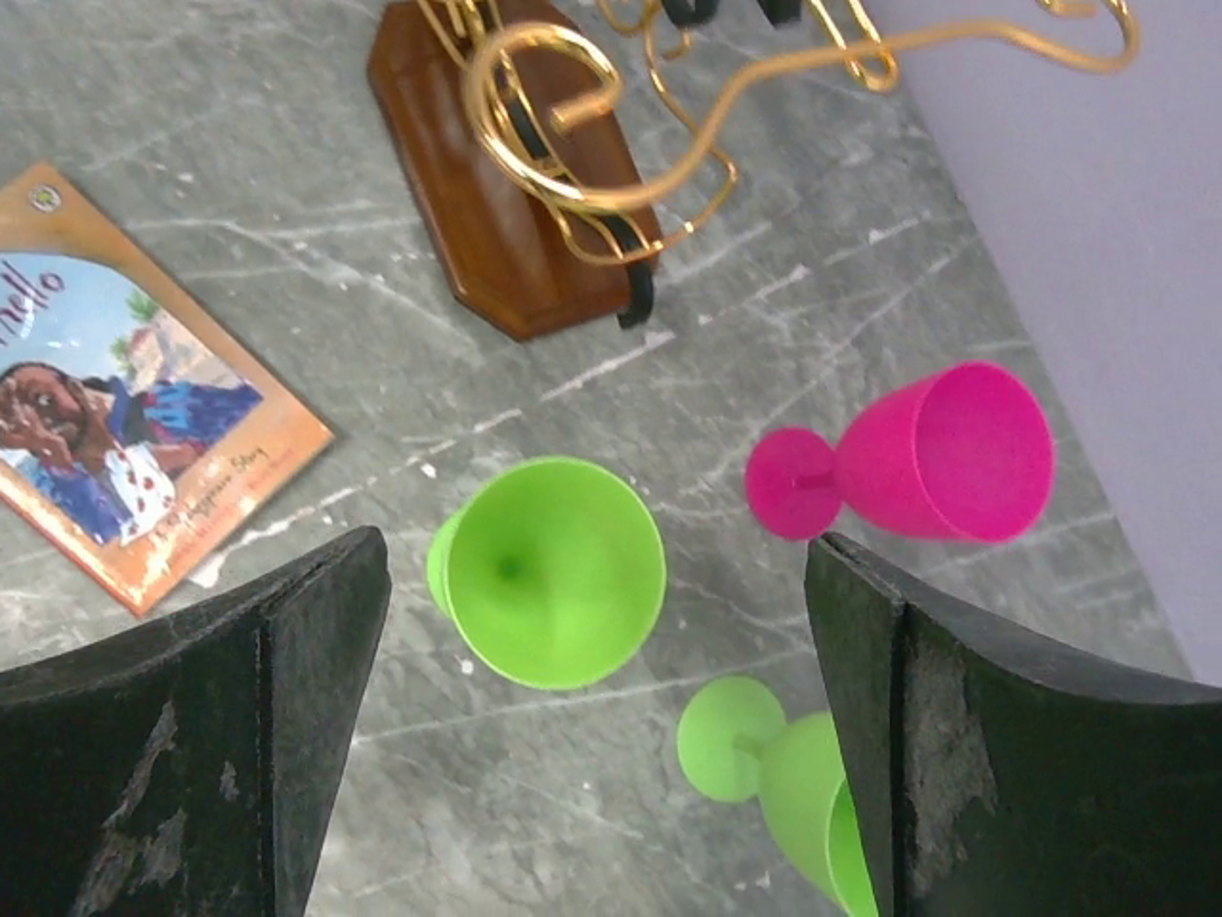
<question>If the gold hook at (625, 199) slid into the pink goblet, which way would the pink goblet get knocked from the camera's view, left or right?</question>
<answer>Right</answer>
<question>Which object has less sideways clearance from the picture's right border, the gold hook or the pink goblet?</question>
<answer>The pink goblet</answer>
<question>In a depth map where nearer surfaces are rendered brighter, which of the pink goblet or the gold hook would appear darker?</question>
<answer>The pink goblet</answer>
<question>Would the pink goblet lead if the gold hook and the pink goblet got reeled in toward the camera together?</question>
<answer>No</answer>
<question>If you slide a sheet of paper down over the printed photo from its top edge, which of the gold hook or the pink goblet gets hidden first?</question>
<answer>The gold hook</answer>
